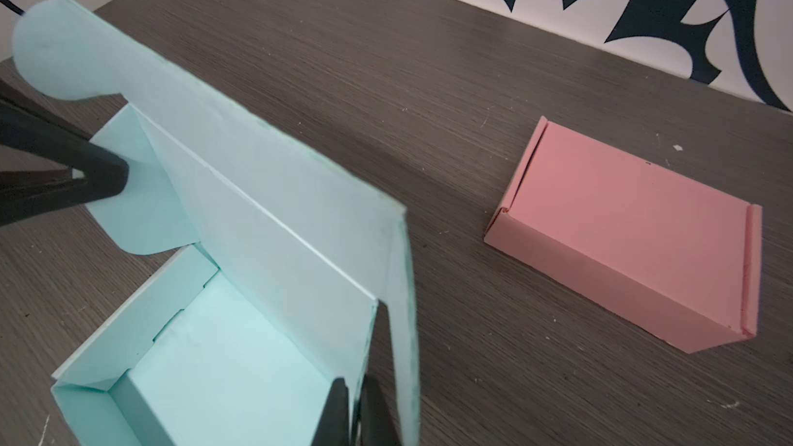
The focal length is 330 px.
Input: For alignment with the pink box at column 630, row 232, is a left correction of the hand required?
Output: Nope.
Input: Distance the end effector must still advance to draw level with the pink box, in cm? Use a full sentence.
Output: The gripper's remaining advance to be level with the pink box is 13.0 centimeters.
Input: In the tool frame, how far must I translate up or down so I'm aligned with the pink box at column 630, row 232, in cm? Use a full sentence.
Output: The gripper's vertical error to the pink box at column 630, row 232, expressed in its own frame, is 2.6 centimeters down.
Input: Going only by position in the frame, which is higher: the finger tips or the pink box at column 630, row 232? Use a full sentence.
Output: In the frame, the pink box at column 630, row 232 appears higher than the finger tips.
